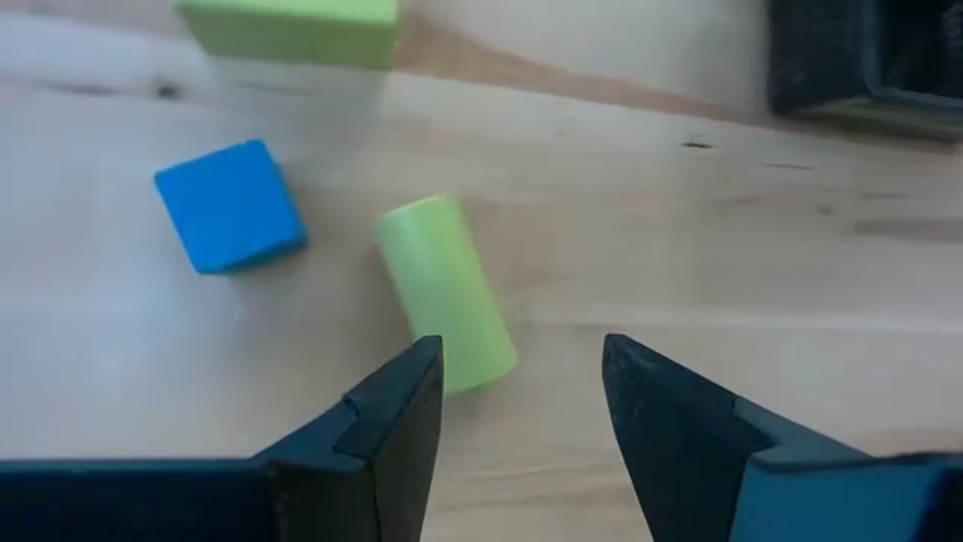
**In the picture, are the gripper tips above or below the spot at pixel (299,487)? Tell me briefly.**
The gripper tips appear above the spot at pixel (299,487) in the picture.

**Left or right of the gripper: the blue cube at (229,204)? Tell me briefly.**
Left, judging by the image.

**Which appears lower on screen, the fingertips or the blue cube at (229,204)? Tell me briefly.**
The fingertips are lower in the image.

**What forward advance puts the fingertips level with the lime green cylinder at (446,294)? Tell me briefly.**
Approximately 1.7 inches.

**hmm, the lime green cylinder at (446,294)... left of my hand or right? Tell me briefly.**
Left, judging by the image.

